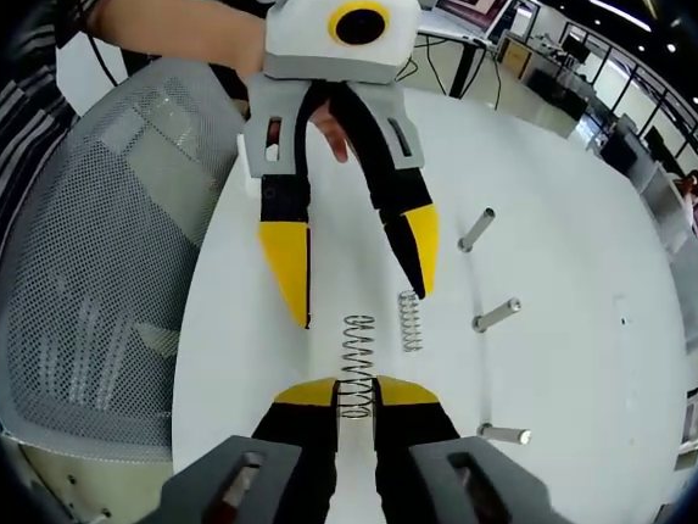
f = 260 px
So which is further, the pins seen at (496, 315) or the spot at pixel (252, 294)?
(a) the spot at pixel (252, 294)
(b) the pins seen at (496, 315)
a
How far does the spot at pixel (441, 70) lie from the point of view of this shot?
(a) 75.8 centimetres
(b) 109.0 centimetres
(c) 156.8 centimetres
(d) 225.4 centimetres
d
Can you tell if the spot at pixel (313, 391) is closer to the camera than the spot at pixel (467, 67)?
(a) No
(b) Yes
b
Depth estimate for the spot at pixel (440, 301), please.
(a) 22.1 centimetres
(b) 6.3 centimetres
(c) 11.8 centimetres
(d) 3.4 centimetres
a
